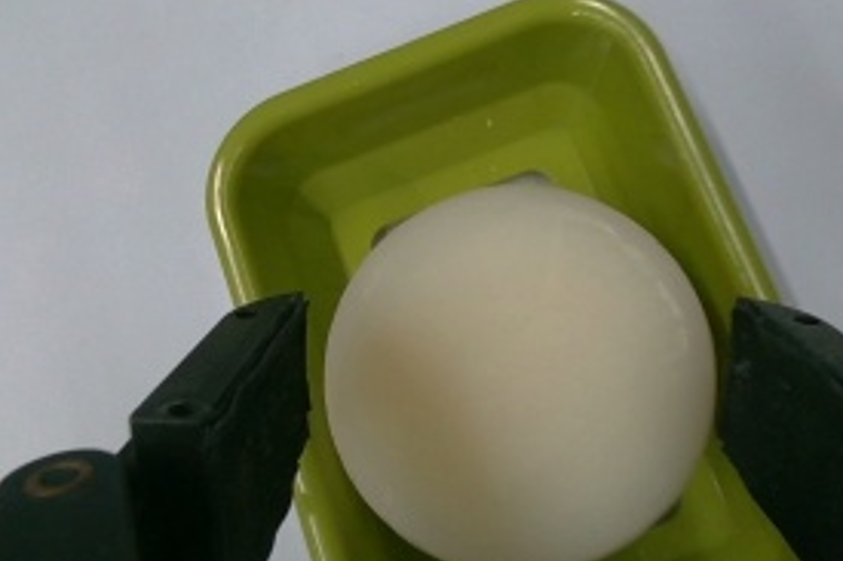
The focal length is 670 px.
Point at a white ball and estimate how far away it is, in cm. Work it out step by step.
Location: (522, 381)
Endpoints: (433, 205), (607, 553)
Span in pixels = √((607 − 433)² + (553 − 205)²) = 389 px
Physical span ≈ 6.4 cm
Distance from the camera = focal length × physical span ÷ span in pixels = 670 × 6.4 ÷ 389 = 11.0 cm
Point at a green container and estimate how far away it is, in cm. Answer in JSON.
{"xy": [262, 164], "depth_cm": 13.4}
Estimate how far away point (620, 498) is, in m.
0.103
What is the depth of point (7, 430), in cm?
16.3
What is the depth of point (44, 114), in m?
0.177
